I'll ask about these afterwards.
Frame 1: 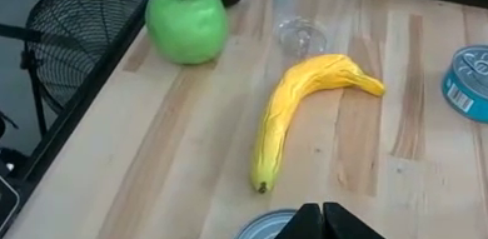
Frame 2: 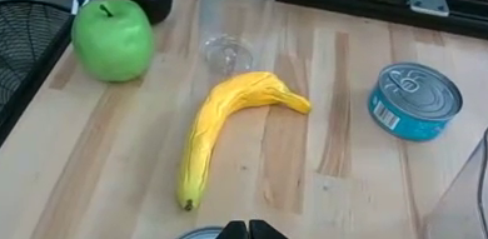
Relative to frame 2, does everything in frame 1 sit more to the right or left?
right
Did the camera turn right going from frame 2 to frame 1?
no
